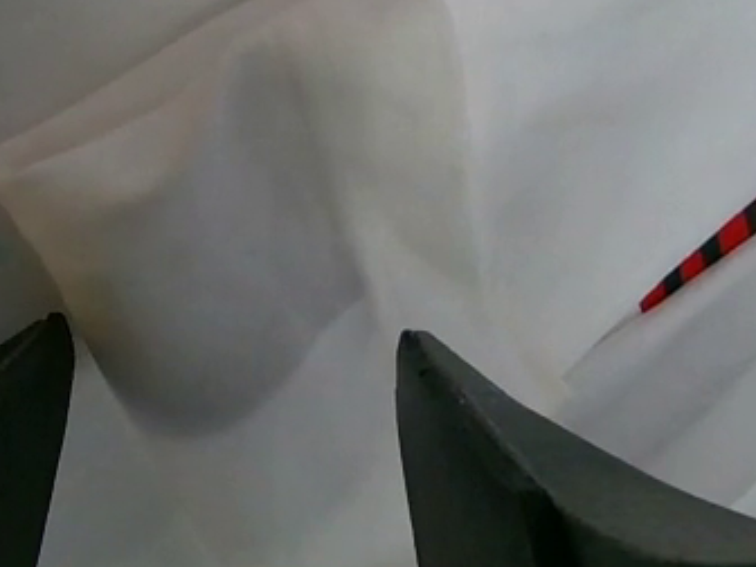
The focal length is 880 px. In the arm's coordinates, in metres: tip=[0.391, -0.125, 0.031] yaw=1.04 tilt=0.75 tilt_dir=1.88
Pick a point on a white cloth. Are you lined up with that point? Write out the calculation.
White cloth: pixel (478, 124)
Where the gripper would land, going straight down: (216, 334)
Gap right in the picture ≈ 0.064 m
Gap up in the picture ≈ 0.029 m
Picture right, in the arm's axes = (cos(yaw), sin(yaw)) = (cos(1.04), sin(1.04)) = (0.506, 0.862)
Picture up, in the arm's axes = (-sin(yaw), cos(yaw)) = (-0.862, 0.506)
Move = gap right × picture right + gap up × picture up = 0.064 × (0.506, 0.862) + 0.029 × (-0.862, 0.506) = (0.007, 0.070) m
Target = tip + move = (0.391, -0.125) + (0.007, 0.070) = (0.398, -0.055) m
Distance to move = √(0.007² + 0.070²) = 0.070 m
Lined up (within 0.02 m)? 0.070 ≥ 0.02, so no
